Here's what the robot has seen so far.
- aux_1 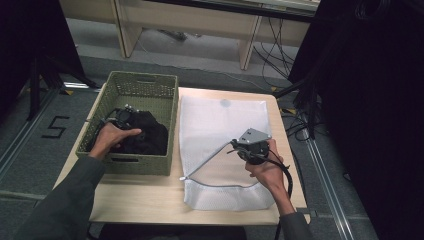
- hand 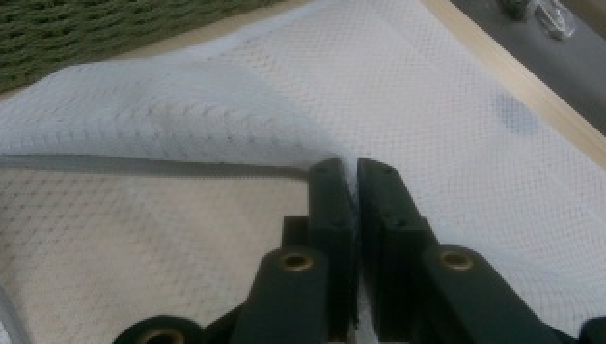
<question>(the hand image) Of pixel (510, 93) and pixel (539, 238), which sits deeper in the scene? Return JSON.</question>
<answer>{"result": "pixel (510, 93)"}</answer>
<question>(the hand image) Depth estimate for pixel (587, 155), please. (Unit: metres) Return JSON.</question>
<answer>{"result_m": 0.376}</answer>
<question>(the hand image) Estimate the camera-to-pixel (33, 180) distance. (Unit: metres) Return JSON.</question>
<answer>{"result_m": 0.227}</answer>
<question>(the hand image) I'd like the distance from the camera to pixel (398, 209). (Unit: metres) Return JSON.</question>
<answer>{"result_m": 0.084}</answer>
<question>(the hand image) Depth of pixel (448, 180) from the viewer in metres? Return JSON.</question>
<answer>{"result_m": 0.314}</answer>
